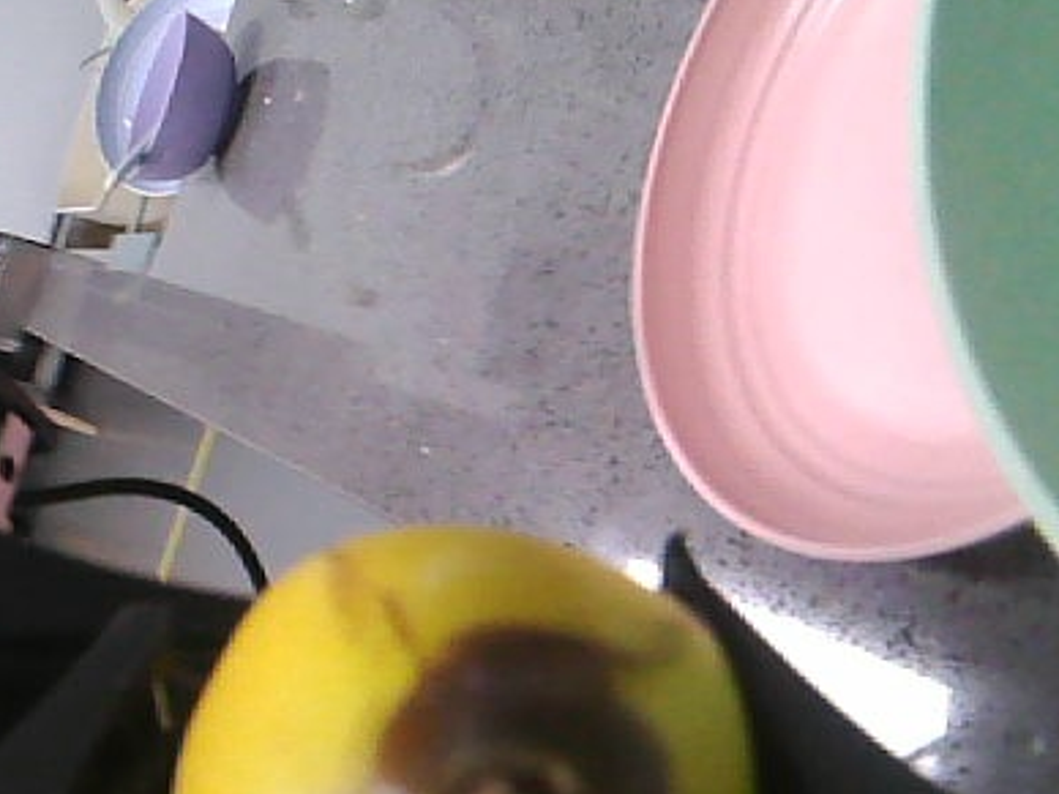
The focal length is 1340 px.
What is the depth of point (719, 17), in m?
0.371
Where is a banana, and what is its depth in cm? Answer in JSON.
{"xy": [465, 792], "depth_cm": 6.7}
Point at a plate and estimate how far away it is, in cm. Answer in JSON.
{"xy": [809, 405], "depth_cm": 32.3}
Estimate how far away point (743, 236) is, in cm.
36.2
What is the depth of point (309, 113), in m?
0.823
